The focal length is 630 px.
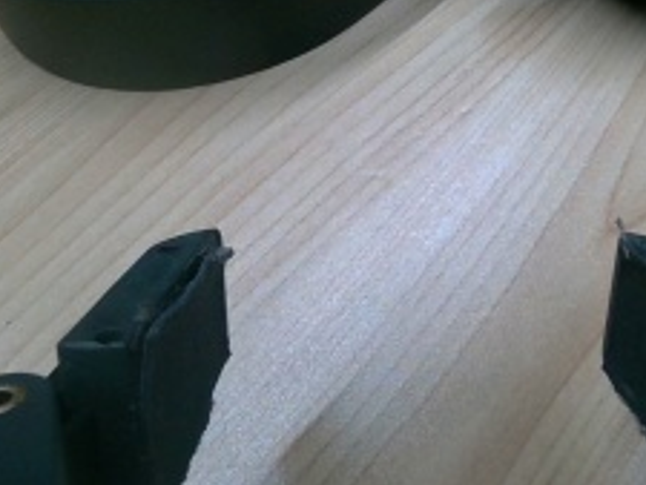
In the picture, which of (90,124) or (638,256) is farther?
(90,124)

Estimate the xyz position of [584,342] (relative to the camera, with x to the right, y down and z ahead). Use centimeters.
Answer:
(5.3, 2.0, 12.3)

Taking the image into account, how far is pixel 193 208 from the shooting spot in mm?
158

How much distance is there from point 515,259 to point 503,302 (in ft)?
0.04

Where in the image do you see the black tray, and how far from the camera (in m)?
(182, 18), 0.162 m

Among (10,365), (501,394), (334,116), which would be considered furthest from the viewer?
(334,116)

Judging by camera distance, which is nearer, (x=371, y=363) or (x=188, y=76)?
(x=371, y=363)

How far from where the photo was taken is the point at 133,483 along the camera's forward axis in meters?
0.07

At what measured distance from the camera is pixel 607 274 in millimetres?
130

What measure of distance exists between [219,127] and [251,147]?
0.01 meters

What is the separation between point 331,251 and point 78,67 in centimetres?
9.7

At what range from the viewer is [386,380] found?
0.13 meters

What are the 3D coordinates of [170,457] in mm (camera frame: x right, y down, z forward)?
(-19, 27, 79)

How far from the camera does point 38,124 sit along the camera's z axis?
183mm

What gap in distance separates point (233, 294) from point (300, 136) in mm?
47

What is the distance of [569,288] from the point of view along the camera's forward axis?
0.425 ft

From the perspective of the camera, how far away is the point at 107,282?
150mm

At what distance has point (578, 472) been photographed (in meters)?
0.11
